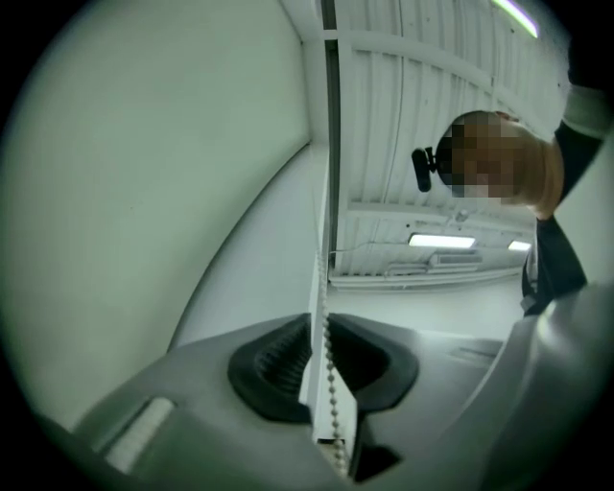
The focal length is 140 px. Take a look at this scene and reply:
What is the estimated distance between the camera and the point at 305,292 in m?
0.183

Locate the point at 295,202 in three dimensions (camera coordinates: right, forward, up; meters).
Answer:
(-0.038, 0.342, 0.100)

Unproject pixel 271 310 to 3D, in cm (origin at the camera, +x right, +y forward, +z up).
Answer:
(-5.0, 16.6, -8.2)

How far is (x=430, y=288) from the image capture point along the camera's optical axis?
220.1 cm

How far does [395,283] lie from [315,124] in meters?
2.398

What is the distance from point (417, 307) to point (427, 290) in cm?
38.1

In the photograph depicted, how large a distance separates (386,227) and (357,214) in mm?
578

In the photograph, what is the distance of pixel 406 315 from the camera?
2082 millimetres

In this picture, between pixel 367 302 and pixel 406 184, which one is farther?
pixel 367 302

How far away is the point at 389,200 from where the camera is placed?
1.534 meters

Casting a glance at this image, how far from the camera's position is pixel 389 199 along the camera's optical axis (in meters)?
1.529

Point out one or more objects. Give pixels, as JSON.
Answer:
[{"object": "chain", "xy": [332, 387]}]

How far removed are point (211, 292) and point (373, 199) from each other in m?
1.727

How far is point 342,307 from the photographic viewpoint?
2.311 meters

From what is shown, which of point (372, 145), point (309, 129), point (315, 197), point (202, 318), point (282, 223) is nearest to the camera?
point (202, 318)

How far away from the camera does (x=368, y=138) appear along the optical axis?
3.625 ft

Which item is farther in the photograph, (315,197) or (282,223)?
(315,197)

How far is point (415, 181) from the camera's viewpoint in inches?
51.89
